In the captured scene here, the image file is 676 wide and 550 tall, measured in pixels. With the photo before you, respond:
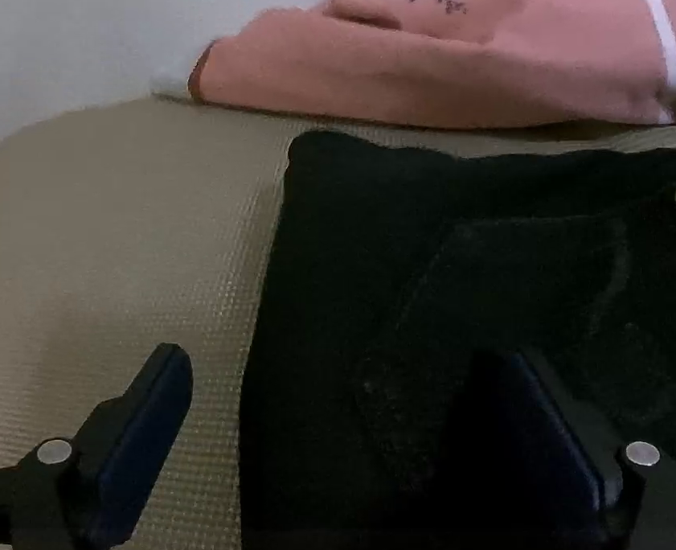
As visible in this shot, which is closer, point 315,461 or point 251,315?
point 315,461

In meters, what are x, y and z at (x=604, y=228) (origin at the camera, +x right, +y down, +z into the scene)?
(0.086, -0.013, 0.143)

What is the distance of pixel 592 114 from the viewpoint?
211 millimetres

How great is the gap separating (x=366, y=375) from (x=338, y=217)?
0.059 meters

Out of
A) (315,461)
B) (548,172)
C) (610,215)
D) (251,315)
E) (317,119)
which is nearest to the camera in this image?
(315,461)

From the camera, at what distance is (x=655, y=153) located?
15.7 centimetres

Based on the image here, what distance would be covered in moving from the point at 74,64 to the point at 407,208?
442mm

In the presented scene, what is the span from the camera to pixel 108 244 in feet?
0.770

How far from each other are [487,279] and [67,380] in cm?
16.7

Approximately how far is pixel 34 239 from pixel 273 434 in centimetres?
21.1

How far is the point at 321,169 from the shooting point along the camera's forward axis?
18.4cm

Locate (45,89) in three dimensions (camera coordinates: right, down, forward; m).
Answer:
(-0.325, -0.194, 0.448)

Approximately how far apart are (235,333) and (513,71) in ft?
0.546

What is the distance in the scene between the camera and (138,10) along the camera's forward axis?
387mm

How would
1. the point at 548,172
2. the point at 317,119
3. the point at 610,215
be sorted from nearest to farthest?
the point at 610,215 < the point at 548,172 < the point at 317,119

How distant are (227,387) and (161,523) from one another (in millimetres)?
55

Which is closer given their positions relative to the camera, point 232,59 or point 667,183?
point 667,183

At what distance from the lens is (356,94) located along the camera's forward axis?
0.826 feet

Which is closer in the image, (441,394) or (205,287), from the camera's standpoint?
(441,394)

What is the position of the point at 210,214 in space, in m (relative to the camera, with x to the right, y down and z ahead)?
(-0.063, -0.029, 0.237)

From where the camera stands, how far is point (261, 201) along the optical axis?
0.238m

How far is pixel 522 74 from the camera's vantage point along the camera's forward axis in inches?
7.96

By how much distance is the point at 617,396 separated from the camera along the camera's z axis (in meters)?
0.110
